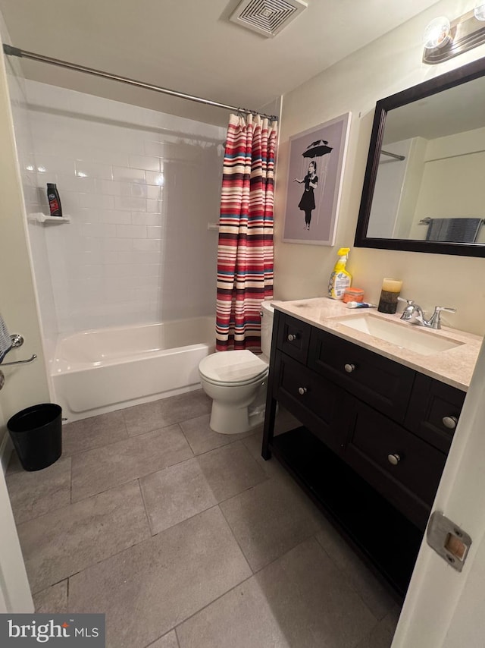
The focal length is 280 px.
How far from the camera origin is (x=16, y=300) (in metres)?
1.48

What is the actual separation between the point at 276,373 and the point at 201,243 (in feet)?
5.87

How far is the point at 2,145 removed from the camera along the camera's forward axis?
1313mm

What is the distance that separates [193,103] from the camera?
6.93 ft

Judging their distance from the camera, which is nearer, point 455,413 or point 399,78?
point 455,413

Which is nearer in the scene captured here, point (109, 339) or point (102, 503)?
point (102, 503)

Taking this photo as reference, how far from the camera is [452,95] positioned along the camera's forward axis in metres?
1.17

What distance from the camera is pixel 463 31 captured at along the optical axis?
1.10m

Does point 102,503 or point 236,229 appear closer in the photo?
point 102,503

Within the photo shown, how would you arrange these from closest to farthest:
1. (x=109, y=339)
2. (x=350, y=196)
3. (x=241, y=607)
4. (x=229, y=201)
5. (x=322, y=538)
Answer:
(x=241, y=607)
(x=322, y=538)
(x=350, y=196)
(x=229, y=201)
(x=109, y=339)

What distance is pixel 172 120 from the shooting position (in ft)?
7.80

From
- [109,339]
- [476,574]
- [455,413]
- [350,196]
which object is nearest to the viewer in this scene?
[476,574]

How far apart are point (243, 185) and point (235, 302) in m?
0.85

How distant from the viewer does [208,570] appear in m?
1.11

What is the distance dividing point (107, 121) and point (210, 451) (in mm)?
2536

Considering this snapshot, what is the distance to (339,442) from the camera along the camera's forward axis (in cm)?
115

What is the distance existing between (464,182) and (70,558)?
2217 millimetres

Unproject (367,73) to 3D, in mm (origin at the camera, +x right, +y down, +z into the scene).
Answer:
(650, -1298, 1450)

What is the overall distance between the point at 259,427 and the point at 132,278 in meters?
1.72

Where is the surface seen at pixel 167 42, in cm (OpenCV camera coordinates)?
(-40, -150, 150)

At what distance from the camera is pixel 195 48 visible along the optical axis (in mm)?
1523

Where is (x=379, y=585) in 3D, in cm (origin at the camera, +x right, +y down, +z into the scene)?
(54, 102, 110)

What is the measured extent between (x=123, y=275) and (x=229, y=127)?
147cm
